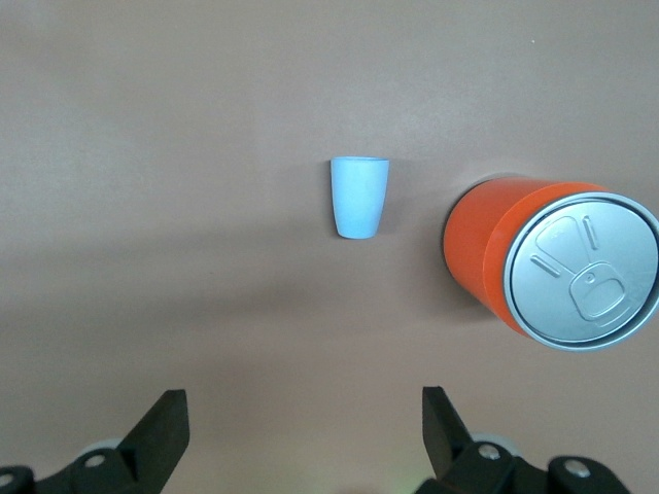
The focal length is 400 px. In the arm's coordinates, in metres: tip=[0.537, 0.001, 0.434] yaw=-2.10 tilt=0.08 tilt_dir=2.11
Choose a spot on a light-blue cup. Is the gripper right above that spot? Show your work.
Light-blue cup: at (357, 175)
Where the gripper would land: (333, 233)
Offset right in the picture ≈ 0.034 m
Offset up in the picture ≈ 0.085 m
Picture right, in the arm's axes = (cos(yaw), sin(yaw)) = (cos(-2.10), sin(-2.10)) = (-0.505, -0.863)
Picture up, in the arm's axes = (-sin(yaw), cos(yaw)) = (0.863, -0.505)
Move = offset right × picture right + offset up × picture up = 0.034 × (-0.505, -0.863) + 0.085 × (0.863, -0.505) = (0.056, -0.072) m
Goal = tip + move = (0.537, 0.001) + (0.056, -0.072) = (0.593, -0.071) m
Length of the move = √(0.056² + (-0.072)²) = 0.091 m
Lined up (within 0.02 m)? 0.091 ≥ 0.02, so no
